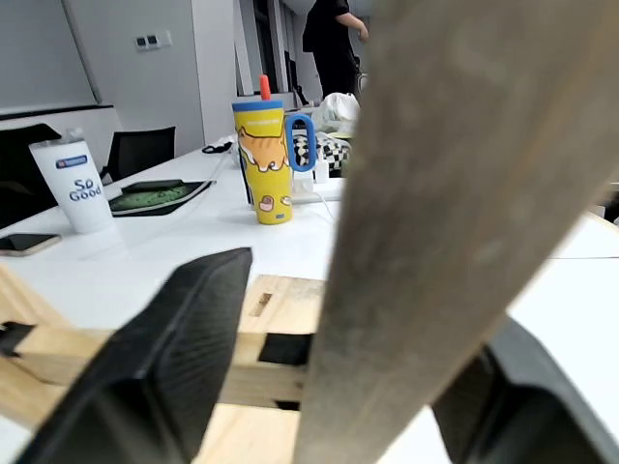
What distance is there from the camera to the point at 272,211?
0.538m

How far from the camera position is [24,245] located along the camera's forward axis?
530mm

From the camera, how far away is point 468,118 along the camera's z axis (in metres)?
0.041

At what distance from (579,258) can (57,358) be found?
1.623ft

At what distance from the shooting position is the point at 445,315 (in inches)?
2.09

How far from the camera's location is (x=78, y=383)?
4.9 cm

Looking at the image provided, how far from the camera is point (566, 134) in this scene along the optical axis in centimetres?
4.0

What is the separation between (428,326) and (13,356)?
13.4 cm

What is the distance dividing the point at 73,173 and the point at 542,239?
2.287 ft

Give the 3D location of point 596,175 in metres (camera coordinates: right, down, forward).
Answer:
(0.039, -0.010, 0.040)

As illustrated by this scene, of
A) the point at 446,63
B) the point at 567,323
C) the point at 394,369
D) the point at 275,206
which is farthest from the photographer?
the point at 275,206

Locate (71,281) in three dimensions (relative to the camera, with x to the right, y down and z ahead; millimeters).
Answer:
(-345, 52, 414)

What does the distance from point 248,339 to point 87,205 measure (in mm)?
646

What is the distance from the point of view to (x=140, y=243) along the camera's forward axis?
522mm

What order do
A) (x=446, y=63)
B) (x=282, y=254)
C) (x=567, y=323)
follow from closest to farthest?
(x=446, y=63) < (x=567, y=323) < (x=282, y=254)

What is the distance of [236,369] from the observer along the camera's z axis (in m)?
0.083

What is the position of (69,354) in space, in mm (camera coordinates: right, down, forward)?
(-77, 34, 92)

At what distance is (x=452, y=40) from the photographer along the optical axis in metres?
0.038

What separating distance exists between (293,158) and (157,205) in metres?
0.386

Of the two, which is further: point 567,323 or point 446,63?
point 567,323

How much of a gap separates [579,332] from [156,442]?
33.9 cm

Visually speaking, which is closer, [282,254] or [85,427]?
[85,427]

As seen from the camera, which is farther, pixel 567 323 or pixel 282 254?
pixel 282 254
